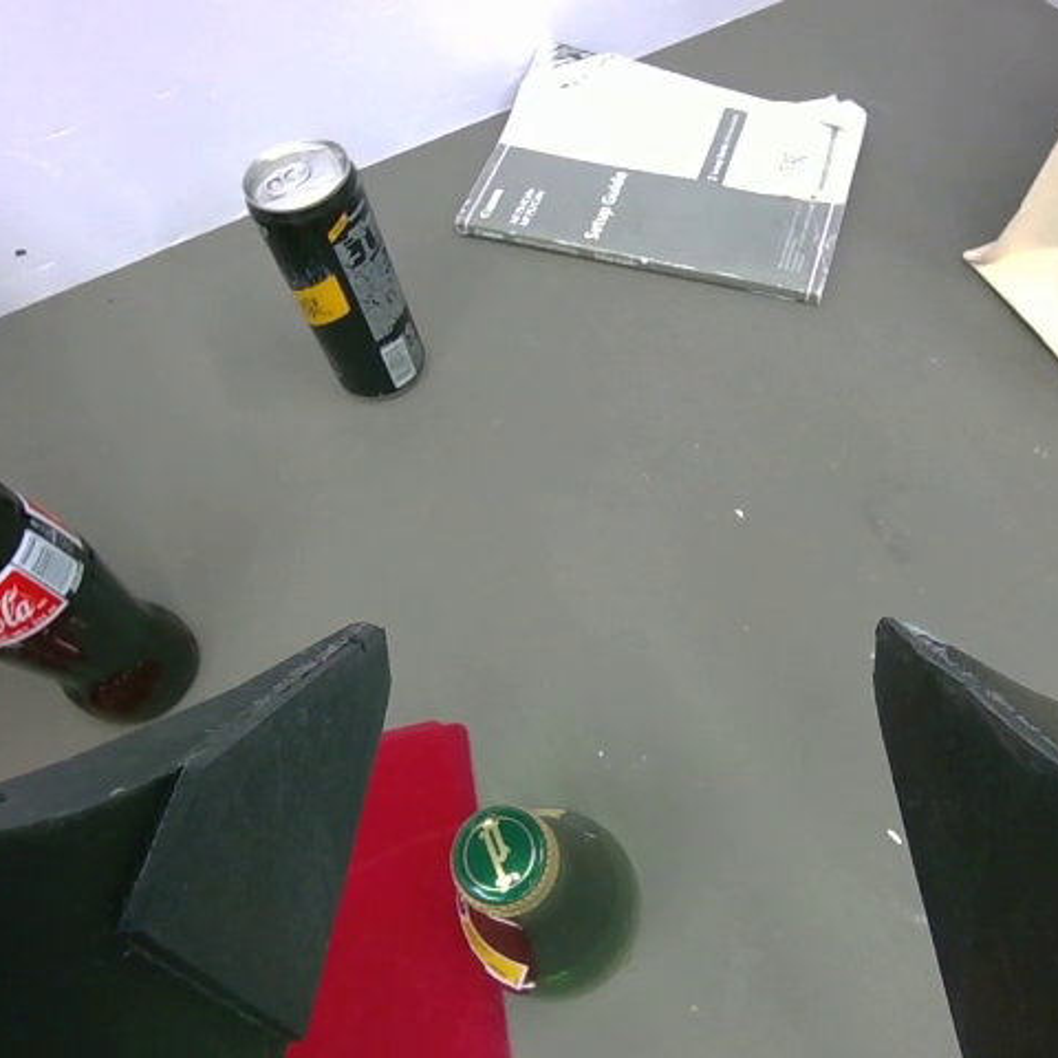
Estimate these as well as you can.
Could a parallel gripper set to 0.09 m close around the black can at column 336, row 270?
Yes
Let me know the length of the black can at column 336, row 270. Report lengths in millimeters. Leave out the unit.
146
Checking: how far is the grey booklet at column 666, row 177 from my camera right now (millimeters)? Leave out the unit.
612
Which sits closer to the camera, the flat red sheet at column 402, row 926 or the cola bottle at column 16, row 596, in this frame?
cola bottle
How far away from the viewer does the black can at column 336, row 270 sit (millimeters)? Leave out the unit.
442
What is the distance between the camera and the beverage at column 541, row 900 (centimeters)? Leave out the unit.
23.0
